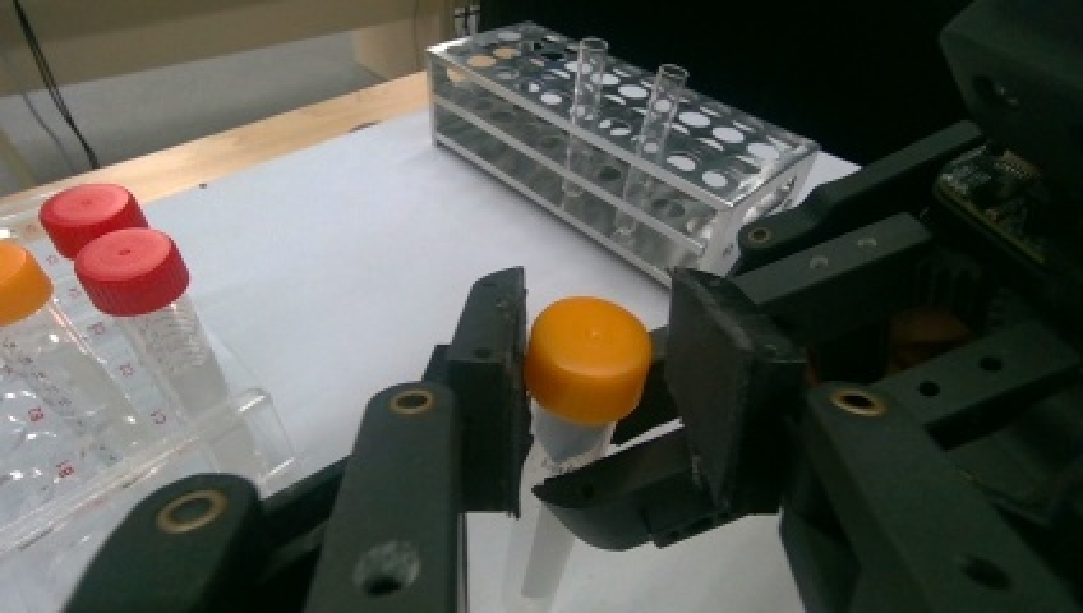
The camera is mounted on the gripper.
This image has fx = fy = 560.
If the picture were mirrored horizontally, on which side of the orange cap at 588,351 would the red cap at 128,264 show up, right or left?
right

If the red cap at 128,264 were slid straight toward the orange cap at 588,351, would it move left or right across the image?
right

